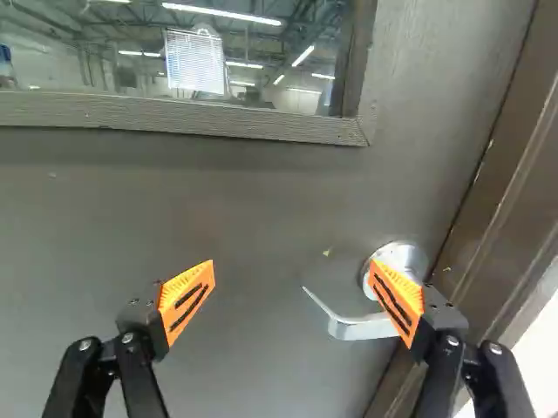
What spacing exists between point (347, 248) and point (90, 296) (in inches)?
10.30

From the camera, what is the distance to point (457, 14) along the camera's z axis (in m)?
0.16

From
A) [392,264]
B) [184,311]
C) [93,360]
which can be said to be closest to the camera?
[93,360]

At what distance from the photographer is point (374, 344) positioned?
30.7 cm

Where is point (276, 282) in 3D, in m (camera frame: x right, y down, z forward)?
(-0.010, 0.072, 0.229)

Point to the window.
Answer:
(217, 57)

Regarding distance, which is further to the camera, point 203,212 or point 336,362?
point 336,362

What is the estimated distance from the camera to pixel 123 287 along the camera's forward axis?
0.20 meters

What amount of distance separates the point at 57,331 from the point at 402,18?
1.391 ft

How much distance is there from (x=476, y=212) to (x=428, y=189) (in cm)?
5.7

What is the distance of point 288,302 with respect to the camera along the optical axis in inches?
9.57

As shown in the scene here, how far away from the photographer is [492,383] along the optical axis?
0.09 meters

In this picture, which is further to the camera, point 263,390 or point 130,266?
point 263,390

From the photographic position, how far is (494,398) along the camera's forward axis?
0.267ft

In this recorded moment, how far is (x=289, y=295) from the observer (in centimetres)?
23.9

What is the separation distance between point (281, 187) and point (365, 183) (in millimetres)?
84

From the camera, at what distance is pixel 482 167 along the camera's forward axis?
21.2 cm

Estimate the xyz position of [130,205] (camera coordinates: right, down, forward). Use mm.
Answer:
(-131, -11, 173)
